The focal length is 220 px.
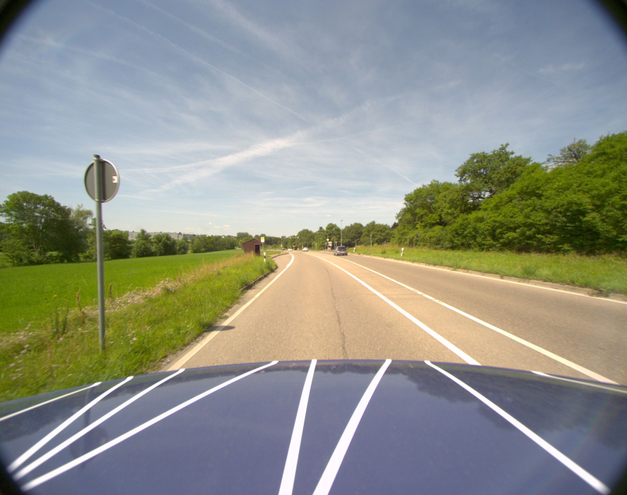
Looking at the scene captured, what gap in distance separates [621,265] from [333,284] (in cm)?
1083

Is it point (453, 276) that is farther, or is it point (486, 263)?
point (486, 263)

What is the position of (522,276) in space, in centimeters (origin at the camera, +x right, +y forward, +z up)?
(735, 780, -94)

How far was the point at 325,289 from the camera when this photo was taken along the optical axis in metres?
8.40

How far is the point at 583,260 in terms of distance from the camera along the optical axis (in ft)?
36.7

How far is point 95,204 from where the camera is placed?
298 centimetres

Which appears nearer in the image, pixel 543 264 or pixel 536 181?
pixel 543 264

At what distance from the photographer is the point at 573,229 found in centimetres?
1154

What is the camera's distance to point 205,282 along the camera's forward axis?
879 cm

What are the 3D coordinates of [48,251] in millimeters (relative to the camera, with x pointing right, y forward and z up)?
(-75653, 62485, -369)

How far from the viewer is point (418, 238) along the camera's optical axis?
34197 mm

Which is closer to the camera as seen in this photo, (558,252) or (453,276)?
(453,276)

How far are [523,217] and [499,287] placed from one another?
489 inches

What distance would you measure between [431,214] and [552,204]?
81.7ft

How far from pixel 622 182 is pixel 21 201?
9889 cm

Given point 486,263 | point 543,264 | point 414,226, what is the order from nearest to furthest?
point 543,264 → point 486,263 → point 414,226

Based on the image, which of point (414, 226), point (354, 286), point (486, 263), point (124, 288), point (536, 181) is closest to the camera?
point (354, 286)

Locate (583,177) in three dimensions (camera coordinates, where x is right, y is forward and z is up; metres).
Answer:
(15.19, 12.42, 4.08)

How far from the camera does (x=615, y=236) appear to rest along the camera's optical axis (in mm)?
10721

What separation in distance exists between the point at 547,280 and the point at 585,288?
104cm

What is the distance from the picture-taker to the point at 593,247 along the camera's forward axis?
37.6 feet

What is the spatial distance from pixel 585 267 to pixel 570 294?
4311 millimetres

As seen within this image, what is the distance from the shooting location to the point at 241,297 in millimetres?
7019
